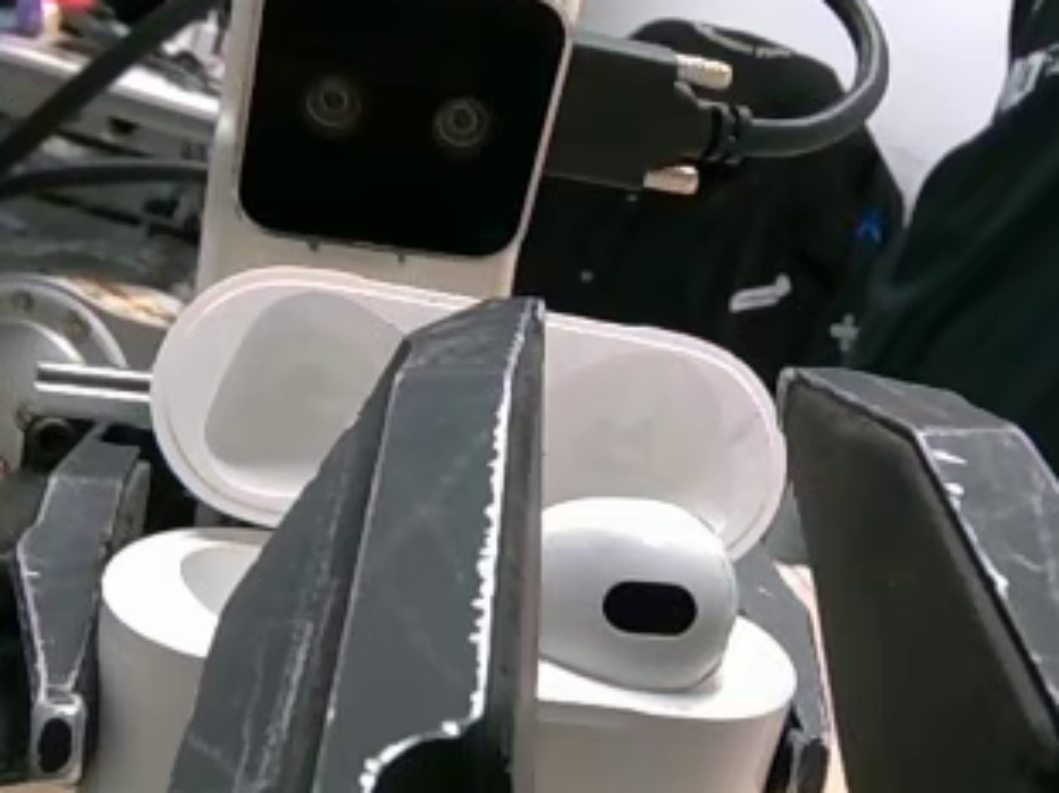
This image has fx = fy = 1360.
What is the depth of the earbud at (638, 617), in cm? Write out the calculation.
True size ≈ 1.6 cm
Opposite edges: (636, 688), (642, 501)
Size in pixels = √((642 − 636)² + (688 − 501)²) = 187 px
Distance = focal length × true size ÷ size in pixels = 1360 × 1.6 ÷ 187 = 11.6 cm
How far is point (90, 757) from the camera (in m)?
0.12
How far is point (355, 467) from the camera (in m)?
0.07
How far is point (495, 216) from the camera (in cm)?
19.4
